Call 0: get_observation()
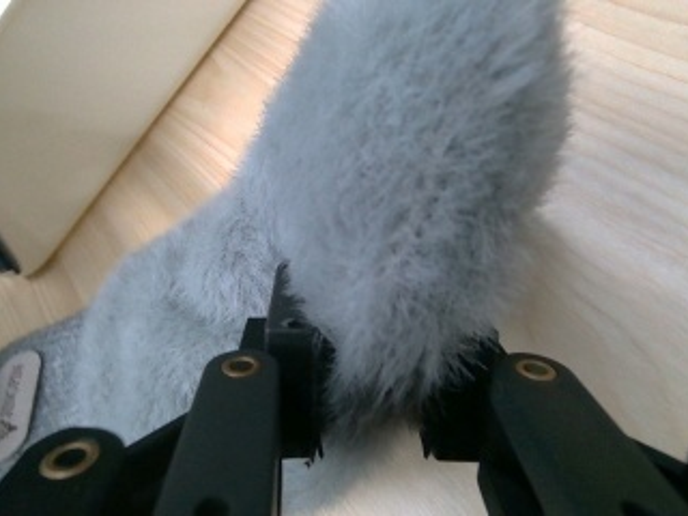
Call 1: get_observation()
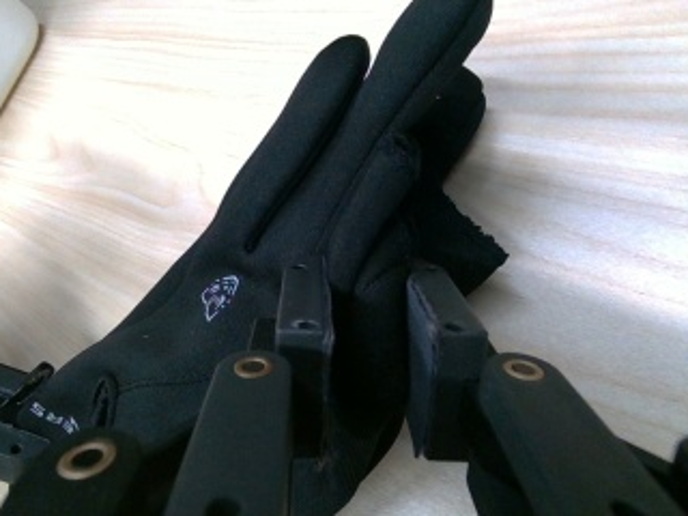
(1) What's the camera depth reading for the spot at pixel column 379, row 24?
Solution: 7.1 in
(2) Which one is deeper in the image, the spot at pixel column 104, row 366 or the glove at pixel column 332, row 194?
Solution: the spot at pixel column 104, row 366
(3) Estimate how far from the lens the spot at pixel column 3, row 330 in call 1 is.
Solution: 9.1 in
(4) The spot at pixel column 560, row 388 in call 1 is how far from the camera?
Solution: 2.5 in
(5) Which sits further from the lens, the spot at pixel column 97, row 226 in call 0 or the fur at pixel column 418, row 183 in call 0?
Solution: the spot at pixel column 97, row 226 in call 0
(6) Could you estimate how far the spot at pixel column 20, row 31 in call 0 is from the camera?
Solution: 7.6 in
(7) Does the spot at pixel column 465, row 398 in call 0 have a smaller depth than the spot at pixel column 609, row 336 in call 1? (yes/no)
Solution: yes
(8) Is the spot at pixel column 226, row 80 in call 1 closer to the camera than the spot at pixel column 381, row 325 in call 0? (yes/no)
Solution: no
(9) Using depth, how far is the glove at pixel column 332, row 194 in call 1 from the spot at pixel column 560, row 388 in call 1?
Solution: 2.2 in
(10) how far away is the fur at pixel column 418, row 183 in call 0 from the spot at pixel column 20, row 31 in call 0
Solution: 8.3 in
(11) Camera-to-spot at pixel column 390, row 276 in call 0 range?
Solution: 2.9 in
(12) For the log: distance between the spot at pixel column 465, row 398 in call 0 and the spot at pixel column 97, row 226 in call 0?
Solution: 10.2 in
